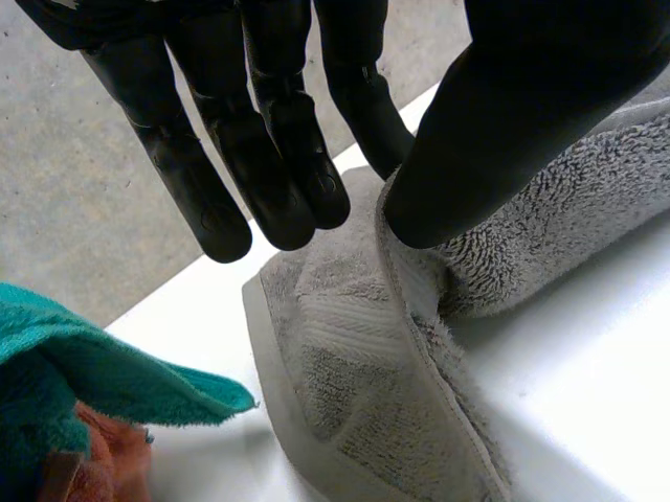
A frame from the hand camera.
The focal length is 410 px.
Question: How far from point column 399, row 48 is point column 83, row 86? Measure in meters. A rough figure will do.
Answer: 0.51 m.

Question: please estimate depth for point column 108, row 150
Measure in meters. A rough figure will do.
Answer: 0.59 m.

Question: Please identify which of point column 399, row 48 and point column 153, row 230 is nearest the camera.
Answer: Point column 153, row 230.

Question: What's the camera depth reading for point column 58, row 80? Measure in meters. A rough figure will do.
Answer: 0.54 m.

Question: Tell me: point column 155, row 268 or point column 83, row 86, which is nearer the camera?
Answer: Point column 83, row 86.

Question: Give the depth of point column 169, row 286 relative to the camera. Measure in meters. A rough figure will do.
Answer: 0.63 m.

